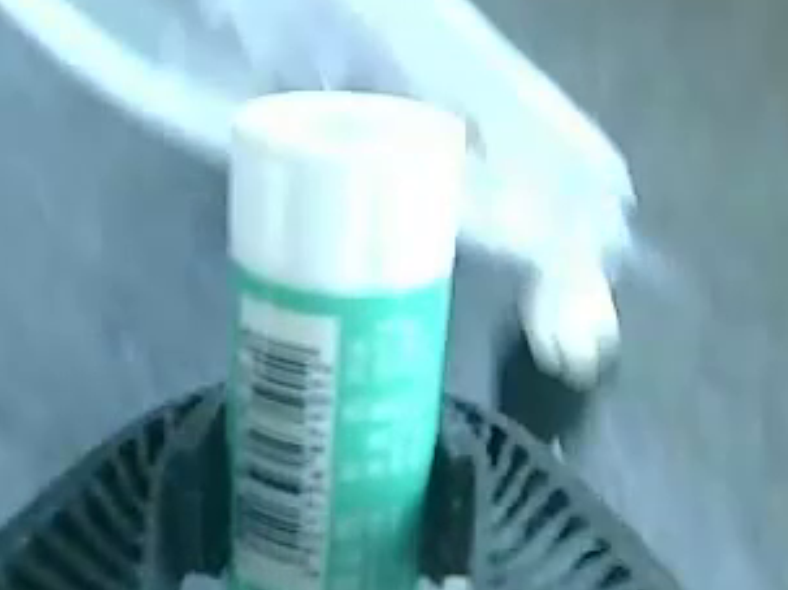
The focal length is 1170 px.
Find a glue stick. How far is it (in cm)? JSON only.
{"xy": [341, 180], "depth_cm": 10.1}
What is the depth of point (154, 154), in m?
0.335
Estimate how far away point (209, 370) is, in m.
0.299
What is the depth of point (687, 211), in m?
0.369
